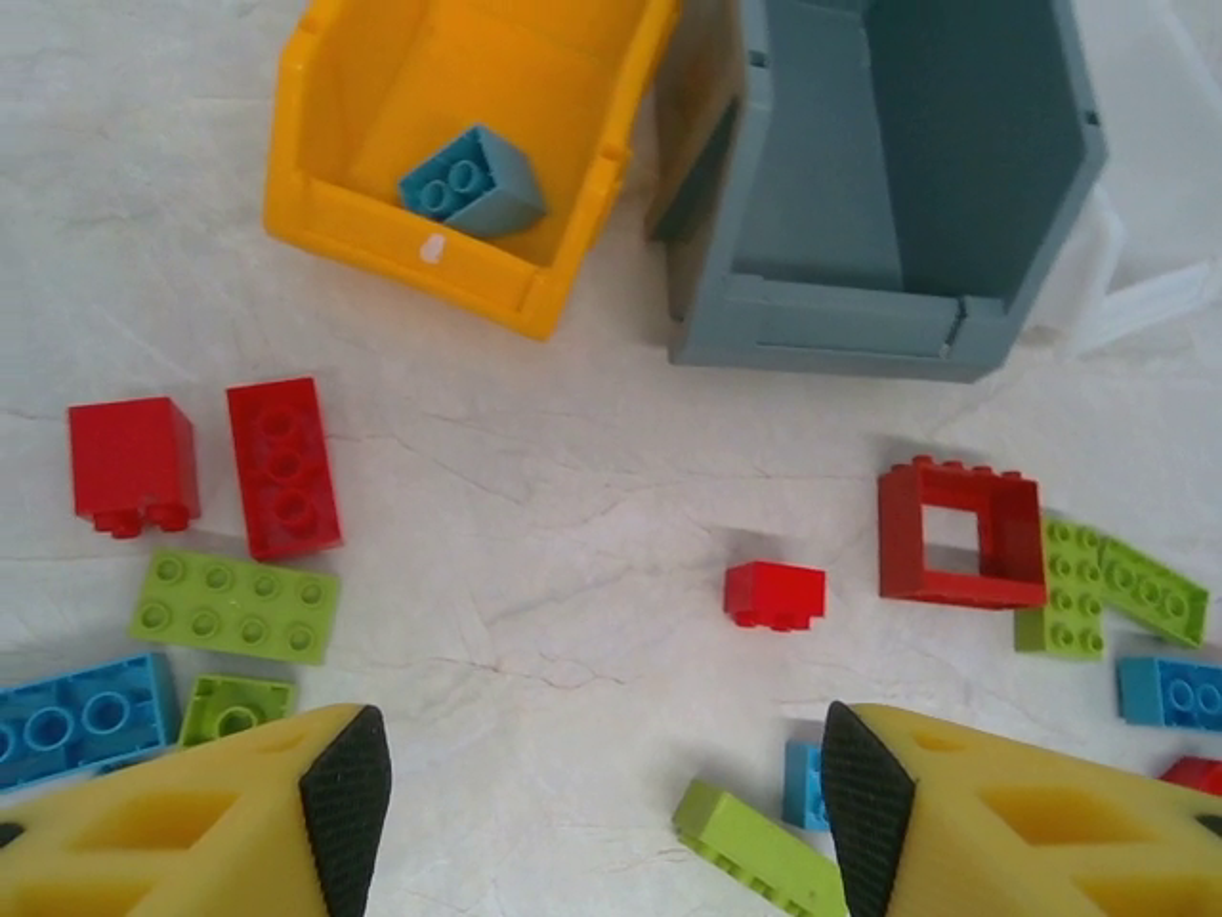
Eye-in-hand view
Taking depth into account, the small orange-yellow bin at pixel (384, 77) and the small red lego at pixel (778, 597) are 11.1 inches apart.
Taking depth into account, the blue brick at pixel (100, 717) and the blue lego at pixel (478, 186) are 9.3 inches apart.
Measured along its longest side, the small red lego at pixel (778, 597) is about 1.6 inches.
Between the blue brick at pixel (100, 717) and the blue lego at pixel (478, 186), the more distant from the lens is the blue lego.
